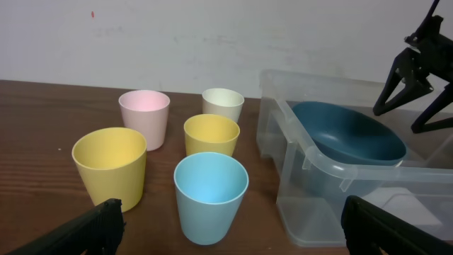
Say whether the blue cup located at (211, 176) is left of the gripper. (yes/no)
yes

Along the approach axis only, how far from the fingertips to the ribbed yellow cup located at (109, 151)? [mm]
178mm

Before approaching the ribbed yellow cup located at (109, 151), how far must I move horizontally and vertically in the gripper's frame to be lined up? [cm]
15.1cm left, 8.4cm down

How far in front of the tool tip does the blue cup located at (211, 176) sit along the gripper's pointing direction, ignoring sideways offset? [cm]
15.1cm

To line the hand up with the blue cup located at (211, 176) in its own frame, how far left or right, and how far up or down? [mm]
20mm left, 102mm down

